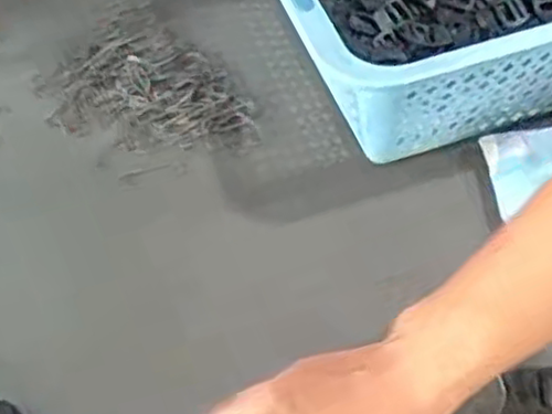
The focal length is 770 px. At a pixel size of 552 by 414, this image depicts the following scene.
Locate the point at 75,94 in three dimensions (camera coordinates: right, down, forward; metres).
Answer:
(-0.164, -0.092, 0.623)

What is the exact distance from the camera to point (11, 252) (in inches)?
20.70

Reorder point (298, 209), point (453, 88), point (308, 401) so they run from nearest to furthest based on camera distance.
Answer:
point (308, 401) → point (453, 88) → point (298, 209)

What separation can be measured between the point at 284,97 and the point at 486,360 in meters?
0.328

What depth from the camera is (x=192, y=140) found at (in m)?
0.588

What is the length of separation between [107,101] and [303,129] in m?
0.160

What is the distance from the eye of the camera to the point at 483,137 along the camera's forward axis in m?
0.567

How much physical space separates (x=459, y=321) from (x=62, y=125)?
37.9cm

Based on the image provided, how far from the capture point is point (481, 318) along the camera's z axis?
1.096 feet

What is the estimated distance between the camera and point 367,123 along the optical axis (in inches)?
20.82

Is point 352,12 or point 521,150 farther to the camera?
point 352,12

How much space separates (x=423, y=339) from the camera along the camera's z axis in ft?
1.158

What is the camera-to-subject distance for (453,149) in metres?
0.568

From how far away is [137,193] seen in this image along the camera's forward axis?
0.557m

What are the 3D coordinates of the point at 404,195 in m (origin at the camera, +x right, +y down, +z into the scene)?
(0.092, -0.008, 0.556)

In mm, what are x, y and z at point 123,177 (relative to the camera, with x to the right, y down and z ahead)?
(-113, -22, 565)

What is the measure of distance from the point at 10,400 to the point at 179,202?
0.175 meters

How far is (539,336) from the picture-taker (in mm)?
333

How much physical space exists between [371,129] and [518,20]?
19.9cm

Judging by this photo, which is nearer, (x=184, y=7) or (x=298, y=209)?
(x=298, y=209)

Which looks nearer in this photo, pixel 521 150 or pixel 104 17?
pixel 521 150

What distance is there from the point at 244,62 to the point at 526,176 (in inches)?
9.77

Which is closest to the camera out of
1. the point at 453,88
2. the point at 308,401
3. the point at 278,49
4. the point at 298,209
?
the point at 308,401
